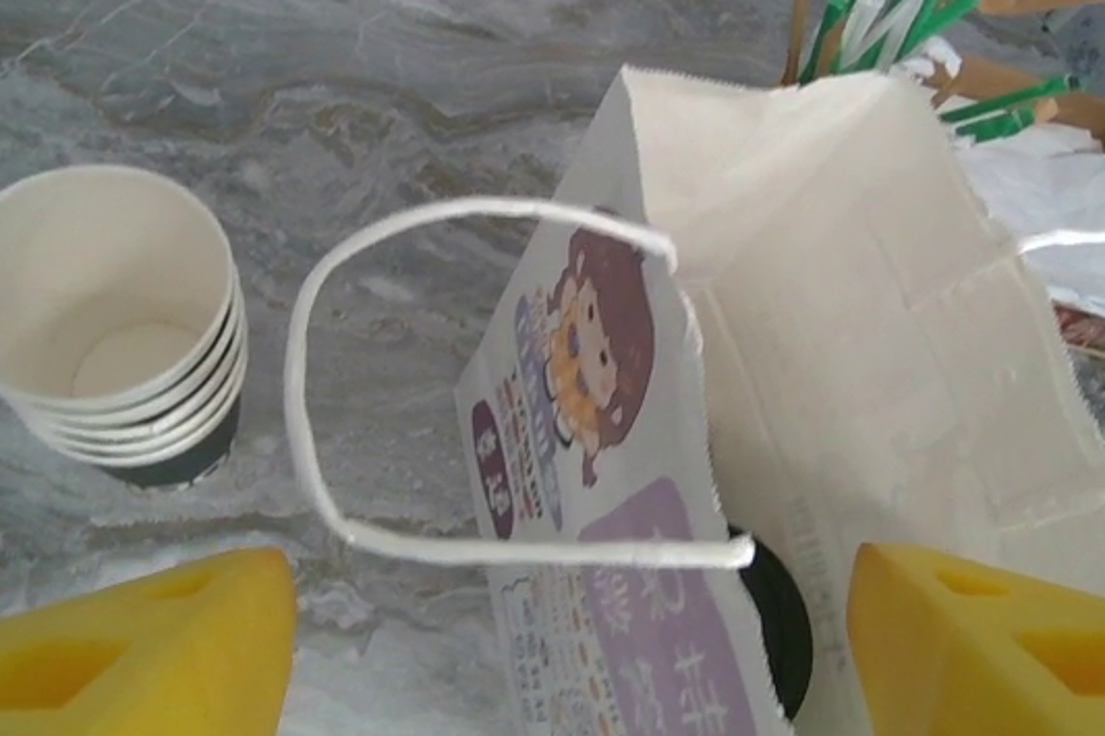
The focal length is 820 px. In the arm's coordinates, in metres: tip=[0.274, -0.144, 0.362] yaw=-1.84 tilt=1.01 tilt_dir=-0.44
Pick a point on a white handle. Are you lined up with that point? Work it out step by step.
White handle: pixel (734, 554)
Where the gripper would land if lowered vertically: (373, 725)
Gap right in the picture ~ 0.054 m
Gap up in the picture ~ 0.022 m
Picture right, in the arm's axes = (cos(yaw), sin(yaw)) = (cos(-1.84), sin(-1.84)) = (-0.266, -0.964)
Picture up, in the arm's axes = (-sin(yaw), cos(yaw)) = (0.964, -0.266)
Move = gap right * picture right + gap up * picture up = 0.054 * (-0.266, -0.964) + 0.022 * (0.964, -0.266) = (0.007, -0.058) m
New position = tip + move = (0.274, -0.144) + (0.007, -0.058) = (0.281, -0.202) m
Distance to move = sqrt(0.007**2 + (-0.058)**2) = 0.058 m
Lined up (within 0.02 m)? 0.058 >= 0.02, so no
